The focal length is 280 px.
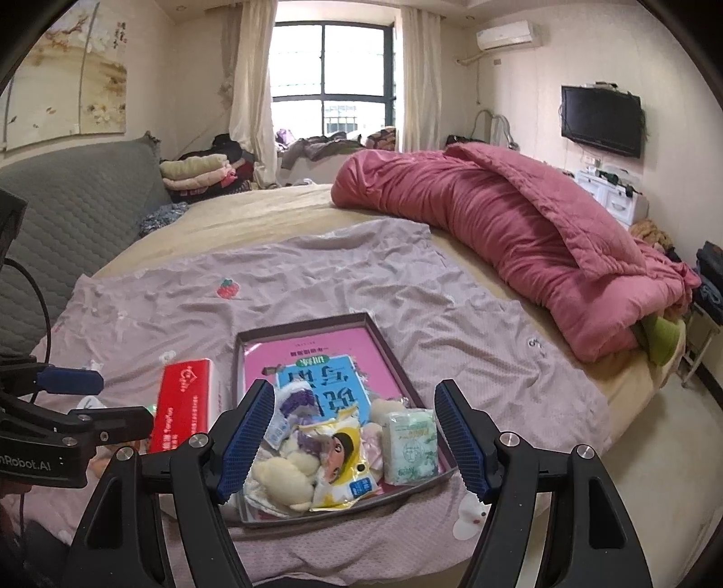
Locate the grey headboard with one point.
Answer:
[82,199]

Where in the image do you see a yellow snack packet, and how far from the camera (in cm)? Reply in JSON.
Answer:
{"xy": [341, 462], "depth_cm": 22.8}

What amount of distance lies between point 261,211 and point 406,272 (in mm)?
888

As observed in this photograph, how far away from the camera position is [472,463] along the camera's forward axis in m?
0.076

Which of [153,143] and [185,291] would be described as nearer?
[185,291]

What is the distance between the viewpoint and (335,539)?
19.9cm

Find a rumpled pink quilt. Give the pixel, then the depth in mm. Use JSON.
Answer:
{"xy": [520, 235], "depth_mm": 543}

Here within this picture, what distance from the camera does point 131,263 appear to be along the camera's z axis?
0.782 m

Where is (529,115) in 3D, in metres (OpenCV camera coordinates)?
(1.699, -1.907, 1.838)

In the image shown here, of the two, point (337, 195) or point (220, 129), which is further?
point (220, 129)

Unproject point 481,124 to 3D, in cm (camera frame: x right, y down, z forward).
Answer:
(158.5, -235.8, 272.9)

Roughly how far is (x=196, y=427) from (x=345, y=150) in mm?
3112

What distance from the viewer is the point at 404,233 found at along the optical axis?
0.797m

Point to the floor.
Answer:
[655, 452]

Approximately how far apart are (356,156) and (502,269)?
0.836 meters

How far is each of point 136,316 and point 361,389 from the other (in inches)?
22.11

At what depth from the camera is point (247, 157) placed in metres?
2.236

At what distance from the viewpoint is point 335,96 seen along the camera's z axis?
2866 millimetres

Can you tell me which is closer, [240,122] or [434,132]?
[240,122]

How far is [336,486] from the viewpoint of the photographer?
22.5 centimetres

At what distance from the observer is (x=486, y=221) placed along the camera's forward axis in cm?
64.7
